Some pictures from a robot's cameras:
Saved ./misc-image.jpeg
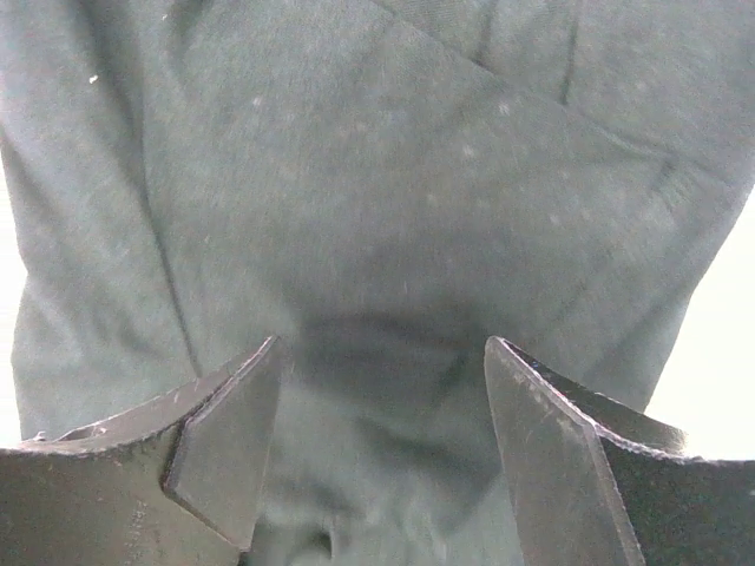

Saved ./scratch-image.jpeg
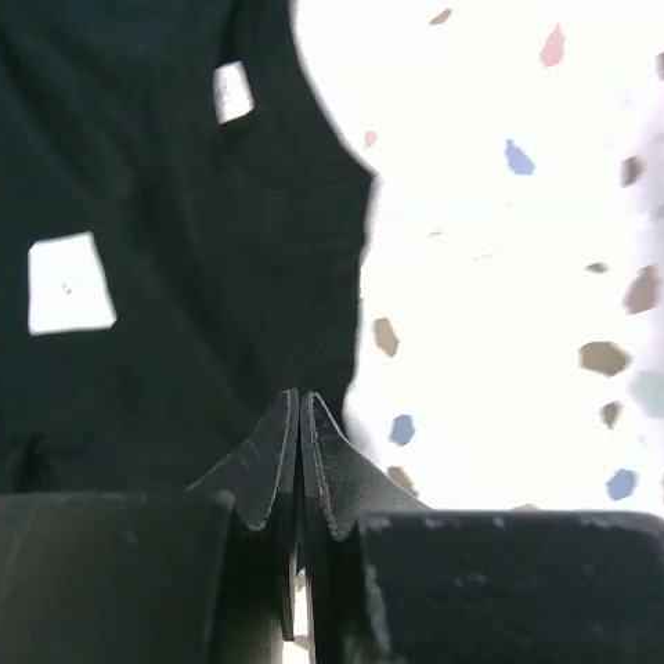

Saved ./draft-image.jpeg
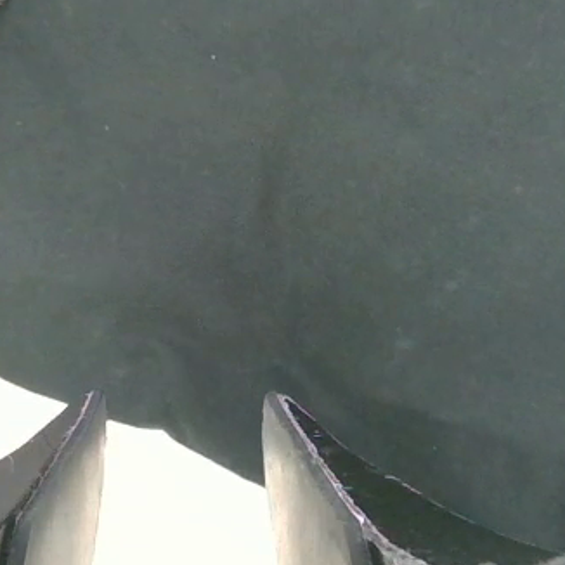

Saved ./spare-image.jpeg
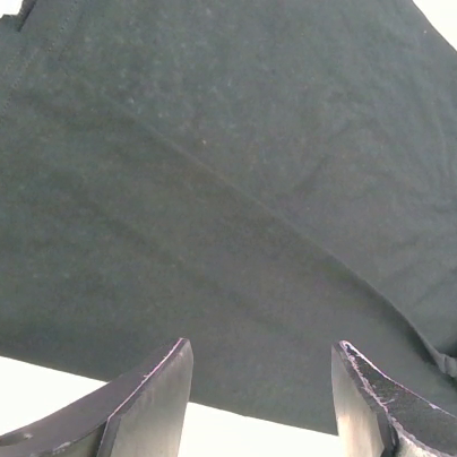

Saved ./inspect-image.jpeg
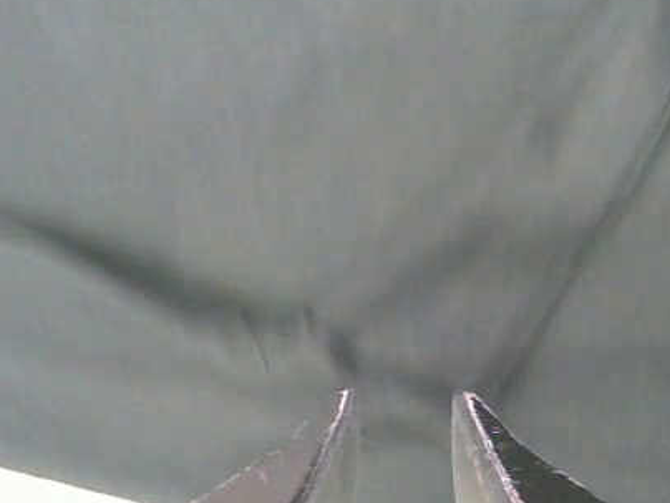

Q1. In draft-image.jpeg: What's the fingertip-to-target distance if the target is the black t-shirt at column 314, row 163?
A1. The fingertips are 80 mm from the black t-shirt at column 314, row 163.

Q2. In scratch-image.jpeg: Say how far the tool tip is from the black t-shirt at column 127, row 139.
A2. Approximately 206 mm.

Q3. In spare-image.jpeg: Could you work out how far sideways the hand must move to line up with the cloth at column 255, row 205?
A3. 10 mm to the left or so.

